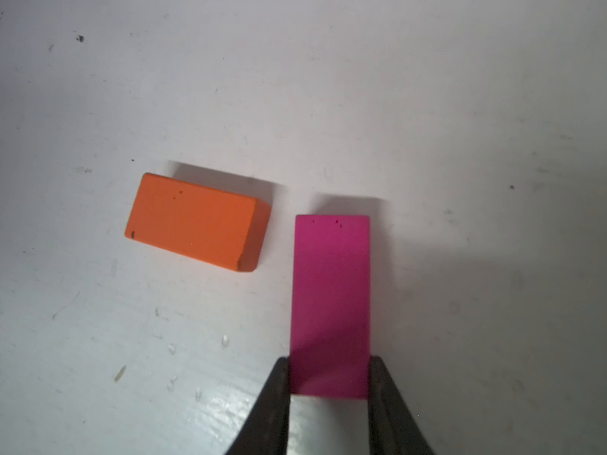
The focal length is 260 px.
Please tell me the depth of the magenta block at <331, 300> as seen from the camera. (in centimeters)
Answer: about 9.1 centimeters
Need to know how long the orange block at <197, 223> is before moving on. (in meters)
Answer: about 0.061 meters
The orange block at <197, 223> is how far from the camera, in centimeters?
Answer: about 10.7 centimeters
